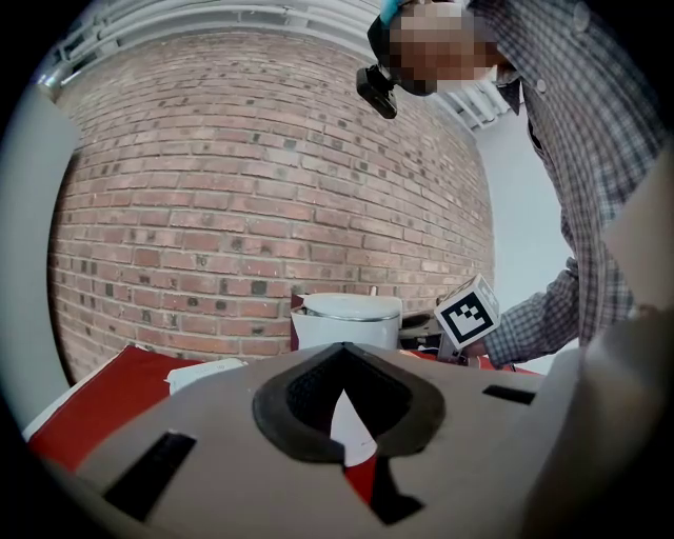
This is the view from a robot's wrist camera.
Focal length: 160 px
Q: distance between the point near <347, 322> and point <463, 319>? Spell it out.
=> fifteen centimetres
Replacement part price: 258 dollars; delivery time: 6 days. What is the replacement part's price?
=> 258 dollars
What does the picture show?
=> A fisheye view from a gripper shows a brick wall, a white lidded container on a red surface, and a person in a checked shirt holding a device with a square black-and-white marker.
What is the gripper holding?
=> Nothing that can be seen
